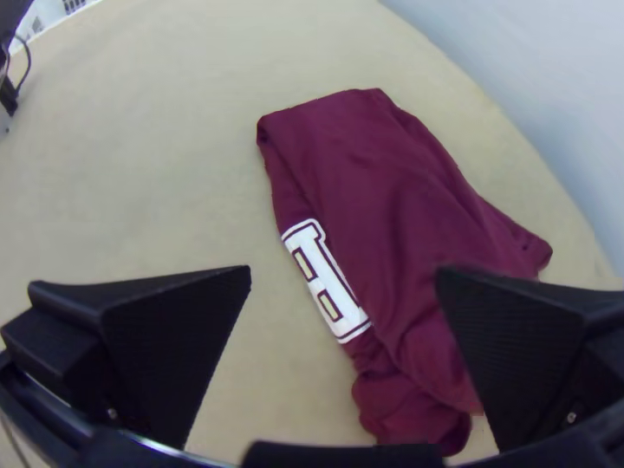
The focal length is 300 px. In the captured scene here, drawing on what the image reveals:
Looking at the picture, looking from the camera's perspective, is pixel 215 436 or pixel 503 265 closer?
pixel 215 436

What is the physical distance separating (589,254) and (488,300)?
14.91 inches

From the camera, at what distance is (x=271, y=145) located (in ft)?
0.813

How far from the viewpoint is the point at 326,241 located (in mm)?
222

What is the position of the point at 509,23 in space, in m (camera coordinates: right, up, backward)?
(0.274, 0.292, -0.271)

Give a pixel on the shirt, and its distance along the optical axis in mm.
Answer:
(380, 191), 225 mm

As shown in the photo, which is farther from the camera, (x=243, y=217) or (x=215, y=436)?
(x=243, y=217)

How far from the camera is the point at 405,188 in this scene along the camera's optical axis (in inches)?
8.90

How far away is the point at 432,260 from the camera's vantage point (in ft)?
0.667

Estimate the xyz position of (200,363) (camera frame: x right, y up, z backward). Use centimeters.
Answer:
(-3.3, -3.8, -7.7)

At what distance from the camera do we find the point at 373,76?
323 mm

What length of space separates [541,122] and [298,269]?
1.314 ft

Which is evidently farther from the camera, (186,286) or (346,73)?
(346,73)

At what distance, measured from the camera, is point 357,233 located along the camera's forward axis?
21.9 centimetres

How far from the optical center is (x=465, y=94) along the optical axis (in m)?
0.338

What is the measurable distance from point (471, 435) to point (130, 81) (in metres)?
0.520

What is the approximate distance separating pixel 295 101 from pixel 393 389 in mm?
280

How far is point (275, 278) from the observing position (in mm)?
227
